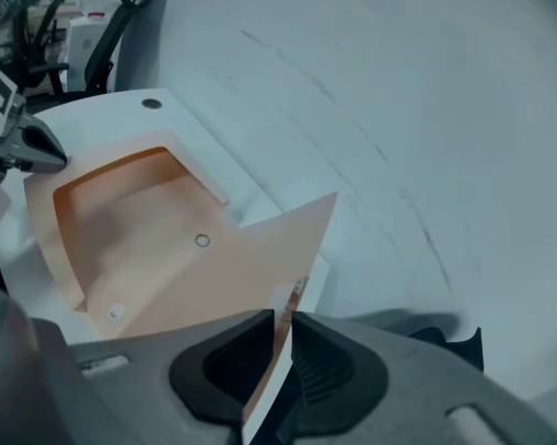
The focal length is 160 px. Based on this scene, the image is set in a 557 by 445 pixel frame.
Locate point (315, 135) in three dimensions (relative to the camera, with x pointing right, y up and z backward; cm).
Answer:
(8.9, 21.3, -36.8)

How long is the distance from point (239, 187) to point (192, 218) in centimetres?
17.0

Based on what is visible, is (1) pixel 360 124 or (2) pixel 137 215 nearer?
(2) pixel 137 215

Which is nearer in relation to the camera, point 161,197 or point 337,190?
point 161,197

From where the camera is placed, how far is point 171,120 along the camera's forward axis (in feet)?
1.332

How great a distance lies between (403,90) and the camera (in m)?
0.234

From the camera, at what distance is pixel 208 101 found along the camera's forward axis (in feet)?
1.430

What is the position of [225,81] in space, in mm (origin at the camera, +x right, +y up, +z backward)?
(-153, 406, -383)

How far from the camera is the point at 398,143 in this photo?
29.2 cm

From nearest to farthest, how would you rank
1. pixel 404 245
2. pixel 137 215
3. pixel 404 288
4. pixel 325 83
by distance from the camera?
1. pixel 137 215
2. pixel 325 83
3. pixel 404 245
4. pixel 404 288

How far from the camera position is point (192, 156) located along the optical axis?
0.325 m

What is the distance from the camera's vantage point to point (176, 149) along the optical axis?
0.309 meters

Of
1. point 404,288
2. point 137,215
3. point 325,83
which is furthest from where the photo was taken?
point 404,288

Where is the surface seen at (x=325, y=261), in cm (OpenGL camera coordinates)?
(15.5, -13.0, -52.2)

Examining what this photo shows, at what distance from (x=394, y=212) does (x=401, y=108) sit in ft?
0.802

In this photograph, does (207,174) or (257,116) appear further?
(257,116)

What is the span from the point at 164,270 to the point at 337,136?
45.6 centimetres

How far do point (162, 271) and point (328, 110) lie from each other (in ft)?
1.560

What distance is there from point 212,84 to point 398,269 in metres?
0.805

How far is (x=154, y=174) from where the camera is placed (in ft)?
0.991

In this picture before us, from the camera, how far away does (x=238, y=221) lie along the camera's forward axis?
40.0cm

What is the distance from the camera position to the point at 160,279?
0.248 m

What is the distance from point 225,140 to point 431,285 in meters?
0.814
